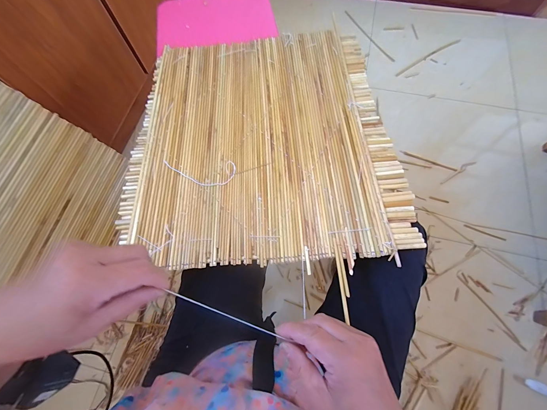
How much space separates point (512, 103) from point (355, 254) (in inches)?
45.49

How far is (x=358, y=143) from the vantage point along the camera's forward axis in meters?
0.382

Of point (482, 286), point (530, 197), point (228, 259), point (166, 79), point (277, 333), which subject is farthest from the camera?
point (530, 197)

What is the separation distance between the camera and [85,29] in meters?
0.715

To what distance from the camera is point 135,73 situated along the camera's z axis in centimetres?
89.0

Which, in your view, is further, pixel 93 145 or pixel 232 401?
pixel 93 145

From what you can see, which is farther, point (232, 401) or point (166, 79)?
point (166, 79)

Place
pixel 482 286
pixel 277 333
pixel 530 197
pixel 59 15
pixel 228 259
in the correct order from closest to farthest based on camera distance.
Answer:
pixel 277 333 → pixel 228 259 → pixel 59 15 → pixel 482 286 → pixel 530 197

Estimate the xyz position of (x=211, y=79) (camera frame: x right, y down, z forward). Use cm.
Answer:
(-11.5, -23.5, 47.1)

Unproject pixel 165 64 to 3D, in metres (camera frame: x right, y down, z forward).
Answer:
(-0.210, -0.273, 0.491)

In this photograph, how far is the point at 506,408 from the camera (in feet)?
2.112

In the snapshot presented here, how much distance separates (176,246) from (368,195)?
274mm

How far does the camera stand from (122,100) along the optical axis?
87.0 cm

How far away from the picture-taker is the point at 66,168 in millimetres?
618

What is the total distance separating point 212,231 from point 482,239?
2.863ft

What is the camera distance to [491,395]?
64.5 centimetres

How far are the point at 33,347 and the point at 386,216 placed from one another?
0.364m

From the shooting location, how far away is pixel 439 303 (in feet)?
2.416

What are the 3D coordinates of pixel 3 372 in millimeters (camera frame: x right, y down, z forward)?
(-217, 134, 206)

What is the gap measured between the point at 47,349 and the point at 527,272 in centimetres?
109.3

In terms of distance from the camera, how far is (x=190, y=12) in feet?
1.850

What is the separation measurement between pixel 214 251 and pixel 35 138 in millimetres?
549

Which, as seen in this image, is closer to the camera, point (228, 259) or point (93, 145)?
point (228, 259)
